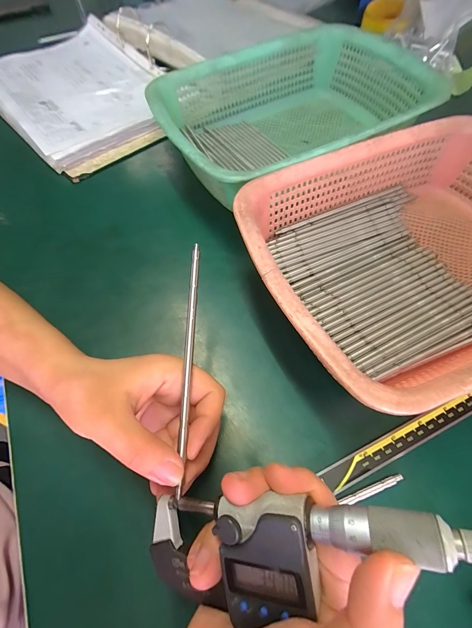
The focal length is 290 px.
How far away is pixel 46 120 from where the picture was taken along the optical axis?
15.40 inches

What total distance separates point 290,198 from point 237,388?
186 mm

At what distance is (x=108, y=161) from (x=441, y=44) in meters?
0.517

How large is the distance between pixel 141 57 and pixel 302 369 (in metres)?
0.554

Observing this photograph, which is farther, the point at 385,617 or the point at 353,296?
the point at 353,296

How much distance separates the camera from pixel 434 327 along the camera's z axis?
243 mm

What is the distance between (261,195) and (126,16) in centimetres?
48.3

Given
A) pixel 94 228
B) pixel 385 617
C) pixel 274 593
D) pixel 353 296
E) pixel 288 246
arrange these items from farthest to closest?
pixel 94 228 → pixel 288 246 → pixel 353 296 → pixel 274 593 → pixel 385 617

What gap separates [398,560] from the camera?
102mm

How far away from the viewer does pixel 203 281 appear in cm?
30.1

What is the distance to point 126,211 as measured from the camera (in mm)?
345

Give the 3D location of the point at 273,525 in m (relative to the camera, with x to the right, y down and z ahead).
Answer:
(0.016, 0.090, 0.123)

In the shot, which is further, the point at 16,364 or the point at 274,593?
the point at 16,364

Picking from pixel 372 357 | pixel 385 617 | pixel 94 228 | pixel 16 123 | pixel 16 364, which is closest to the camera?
pixel 385 617

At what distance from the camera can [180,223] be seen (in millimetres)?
336

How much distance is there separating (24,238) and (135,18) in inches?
17.14

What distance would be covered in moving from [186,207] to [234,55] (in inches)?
7.71

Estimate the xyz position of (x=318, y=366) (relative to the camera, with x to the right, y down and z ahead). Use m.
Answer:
(0.069, 0.044, 0.244)

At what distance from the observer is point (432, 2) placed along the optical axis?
0.460 metres

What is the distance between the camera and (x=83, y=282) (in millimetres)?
290

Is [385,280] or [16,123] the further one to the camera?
[16,123]

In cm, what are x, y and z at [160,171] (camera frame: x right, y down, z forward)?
(-10.0, -19.1, 38.7)

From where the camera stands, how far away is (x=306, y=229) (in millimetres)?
302
